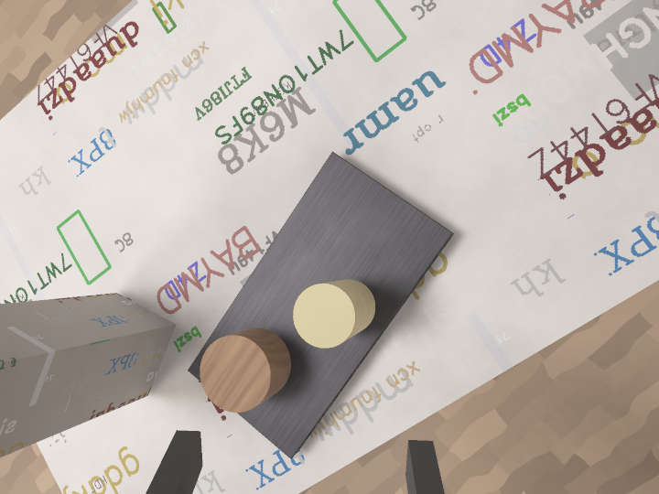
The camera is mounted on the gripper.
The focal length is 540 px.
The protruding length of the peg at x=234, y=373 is 3.3 cm.
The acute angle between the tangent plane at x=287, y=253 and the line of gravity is 90°.
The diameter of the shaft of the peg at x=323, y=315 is 3.2 cm.
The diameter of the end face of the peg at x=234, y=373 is 4.3 cm.
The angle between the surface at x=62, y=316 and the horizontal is 90°.
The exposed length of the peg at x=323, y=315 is 5.3 cm.
